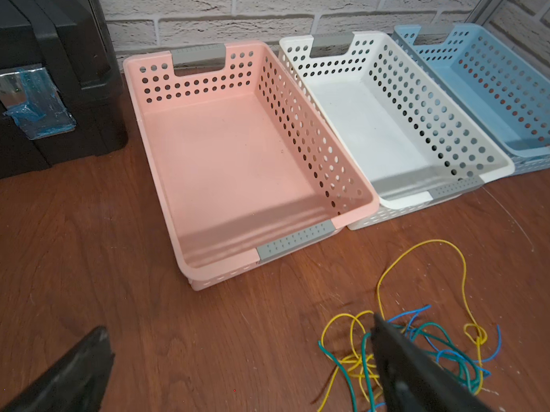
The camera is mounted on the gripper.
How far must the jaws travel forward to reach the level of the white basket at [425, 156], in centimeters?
Around 33.2 centimeters.
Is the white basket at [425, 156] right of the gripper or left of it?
Right.
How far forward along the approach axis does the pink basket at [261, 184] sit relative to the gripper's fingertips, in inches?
Around 10.2 inches.
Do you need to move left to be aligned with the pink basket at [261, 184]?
No.
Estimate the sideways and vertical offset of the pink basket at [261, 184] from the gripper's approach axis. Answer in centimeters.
2.4 centimeters right / 8.2 centimeters down.
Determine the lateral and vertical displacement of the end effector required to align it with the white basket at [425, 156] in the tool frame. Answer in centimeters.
28.9 centimeters right / 7.2 centimeters down.
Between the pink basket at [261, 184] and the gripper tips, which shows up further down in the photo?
The gripper tips.
